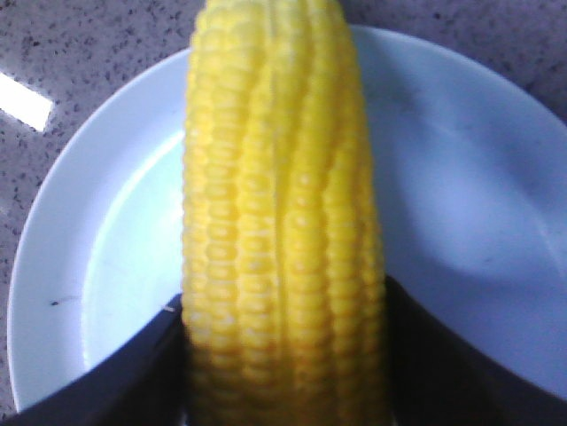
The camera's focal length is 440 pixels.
Query: Getting the plate near <471, 154> to the corn near <284, 312> means moving it which way on screen, right or left?
Result: Left.
Query: Relative to the plate near <471, 154>, is the corn near <284, 312> up or down in the image?
Result: Down.
